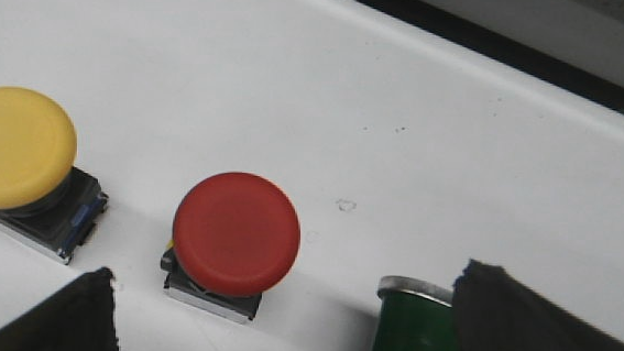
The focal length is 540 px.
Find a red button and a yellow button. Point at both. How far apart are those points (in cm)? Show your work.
Red button: pixel (236, 223), depth ≈ 16.1 cm
Yellow button: pixel (6, 141), depth ≈ 15.7 cm
Offset across the image ≈ 7.0 cm
Depth offset = 16.1 - 15.7 = 0.4 cm
Distance = √(offset across the image² + depth offset²) = √(7.0² + 0.4²) = 7.0 cm
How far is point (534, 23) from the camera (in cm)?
28.5
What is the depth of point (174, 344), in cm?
21.7
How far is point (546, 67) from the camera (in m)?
0.309
